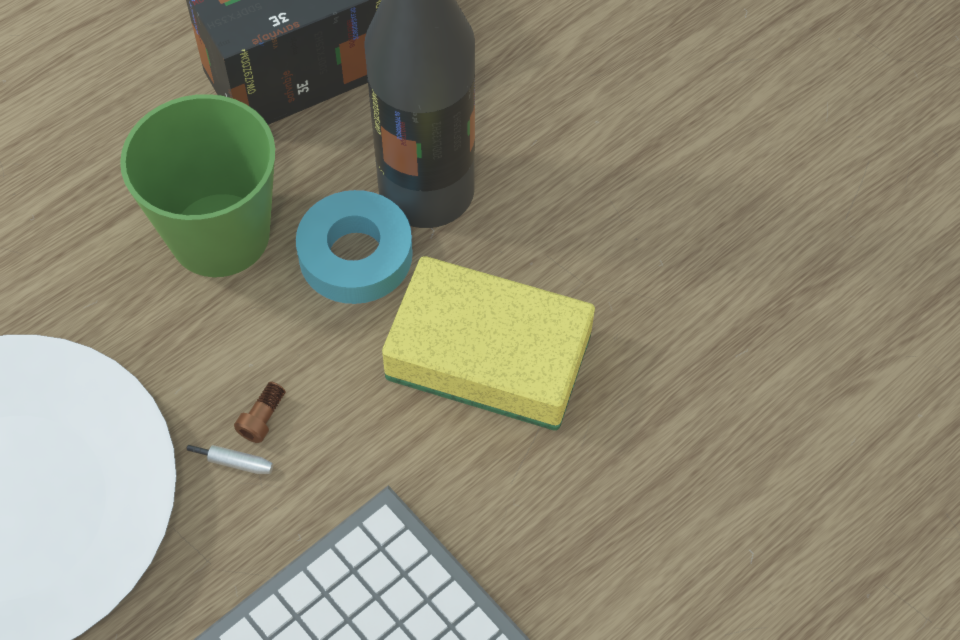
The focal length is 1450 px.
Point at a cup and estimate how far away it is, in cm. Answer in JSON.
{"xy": [204, 177], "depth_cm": 88.5}
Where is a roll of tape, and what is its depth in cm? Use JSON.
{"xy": [357, 273], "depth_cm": 85.4}
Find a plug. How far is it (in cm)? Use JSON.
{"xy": [234, 459], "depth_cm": 80.5}
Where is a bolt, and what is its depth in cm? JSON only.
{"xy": [260, 414], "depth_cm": 81.3}
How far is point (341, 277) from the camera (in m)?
0.852
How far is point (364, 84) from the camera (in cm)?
94.7
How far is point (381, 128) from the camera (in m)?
0.821
